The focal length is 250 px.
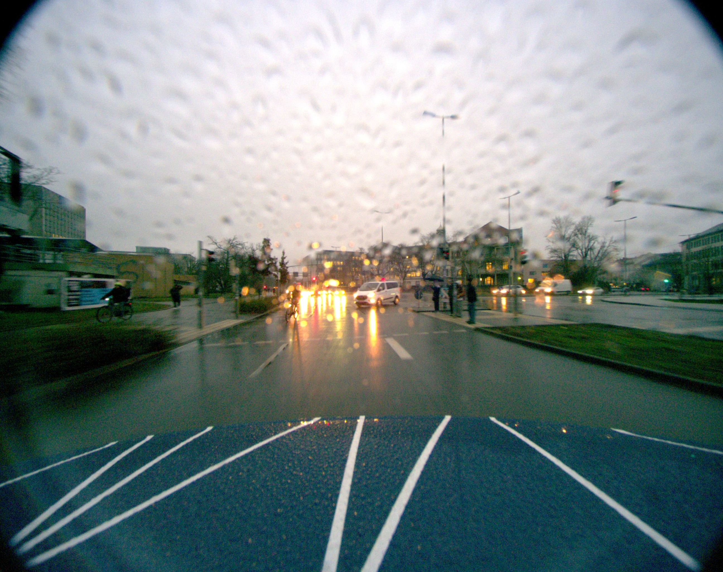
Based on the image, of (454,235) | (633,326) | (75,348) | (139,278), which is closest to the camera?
(75,348)

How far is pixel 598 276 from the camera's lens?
6736 centimetres

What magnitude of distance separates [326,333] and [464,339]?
472cm

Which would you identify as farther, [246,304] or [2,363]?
[246,304]

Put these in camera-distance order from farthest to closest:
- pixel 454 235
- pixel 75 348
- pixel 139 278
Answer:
pixel 454 235 > pixel 139 278 > pixel 75 348

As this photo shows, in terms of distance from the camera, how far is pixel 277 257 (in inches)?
817

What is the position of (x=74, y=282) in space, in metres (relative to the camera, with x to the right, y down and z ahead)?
(-15.51, -0.34, 13.68)

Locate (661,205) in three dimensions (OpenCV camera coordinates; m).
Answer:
(15.16, -4.22, 12.88)

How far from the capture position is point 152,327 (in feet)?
22.7

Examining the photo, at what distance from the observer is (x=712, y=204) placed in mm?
14050

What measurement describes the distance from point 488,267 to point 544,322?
6348cm

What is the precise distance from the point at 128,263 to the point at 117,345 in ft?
122

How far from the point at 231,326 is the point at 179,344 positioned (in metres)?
3.65

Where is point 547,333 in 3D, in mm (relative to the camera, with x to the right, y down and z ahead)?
(5752, 1394, 7901)

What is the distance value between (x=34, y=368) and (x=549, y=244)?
320ft

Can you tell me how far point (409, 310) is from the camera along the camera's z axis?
52.2 feet

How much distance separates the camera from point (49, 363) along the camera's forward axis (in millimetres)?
4425

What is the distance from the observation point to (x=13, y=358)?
4052mm

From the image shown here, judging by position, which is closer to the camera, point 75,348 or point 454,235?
point 75,348

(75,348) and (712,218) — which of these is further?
(712,218)

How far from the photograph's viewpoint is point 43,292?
45.8ft

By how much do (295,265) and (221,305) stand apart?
791 inches

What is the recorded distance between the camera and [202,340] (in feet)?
28.6
